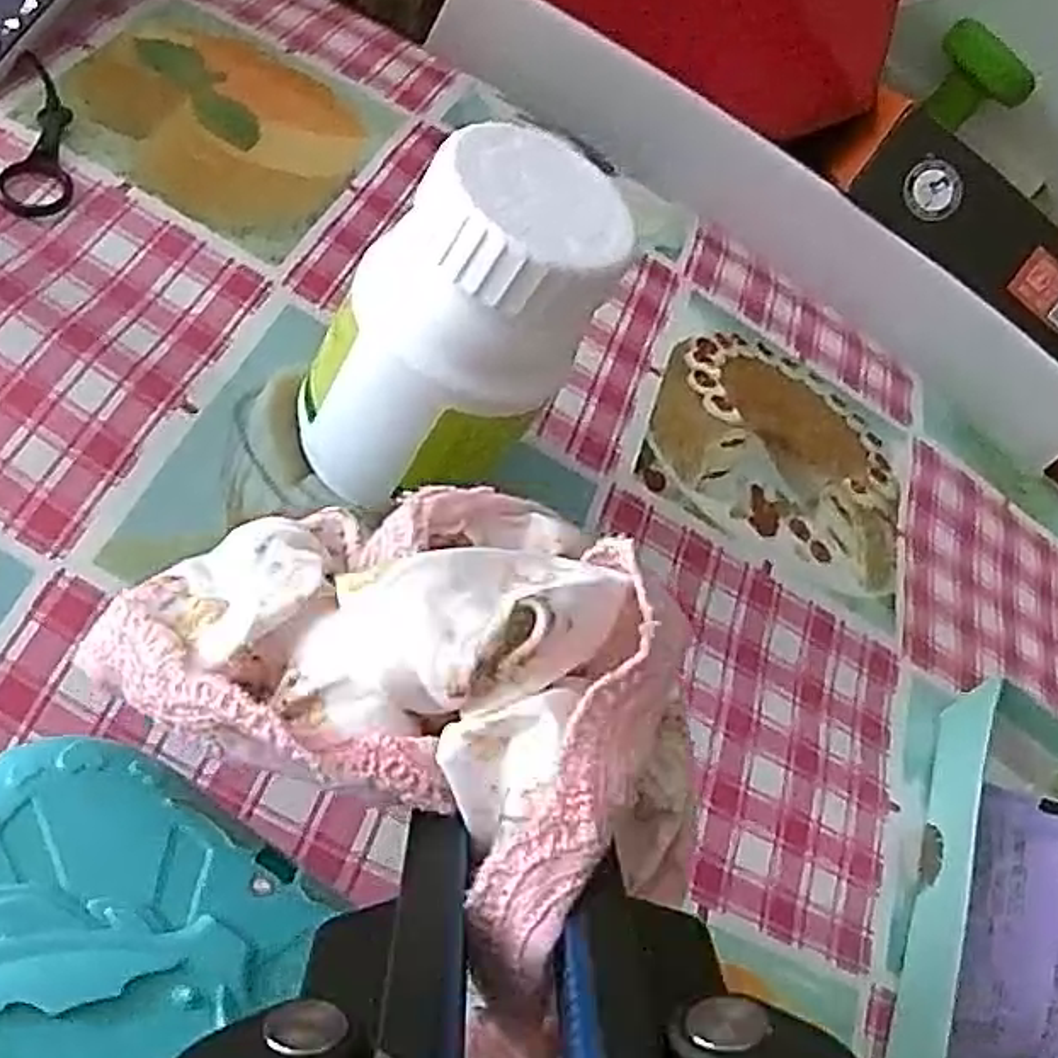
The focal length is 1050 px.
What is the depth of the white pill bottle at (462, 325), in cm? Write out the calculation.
Physical size ≈ 5.5 cm
Opposite edges: (364, 257), (556, 390)
Size in pixels = √((556 − 364)² + (390 − 257)²) = 234 px
Depth = focal length × physical size / size in pixels = 1050 × 5.5 / 234 = 24.7 cm
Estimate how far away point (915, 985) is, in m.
0.258
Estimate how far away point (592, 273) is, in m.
0.217
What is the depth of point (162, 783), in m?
0.136
